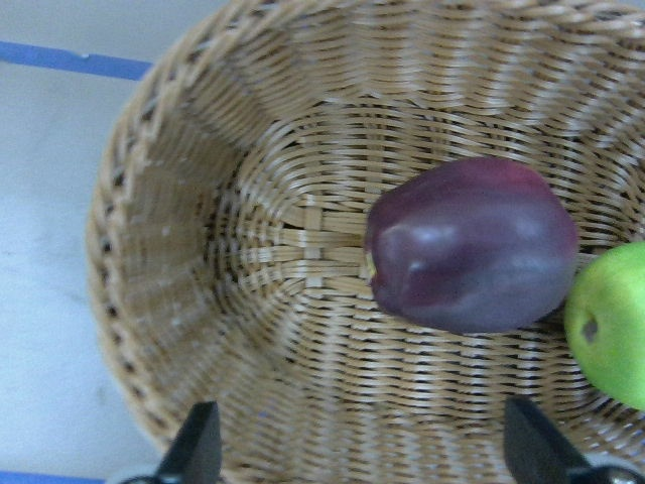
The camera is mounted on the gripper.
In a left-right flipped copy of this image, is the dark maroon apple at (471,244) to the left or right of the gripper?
left

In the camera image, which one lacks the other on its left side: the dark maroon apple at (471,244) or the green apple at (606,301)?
the dark maroon apple

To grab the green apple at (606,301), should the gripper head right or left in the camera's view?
right

